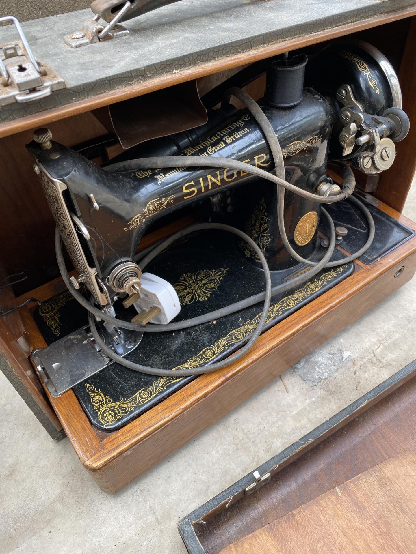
How wide is the white uk plug at (158,298), for grasping purposes?
Answer: roughly 5.1 cm
How wide is the black spool of thread at (285,81), so I know how far to open the claw?
Answer: roughly 3.2 cm
Before I go further, how long is the ornate silver face plate at (71,235)?
Answer: roughly 11.9 cm
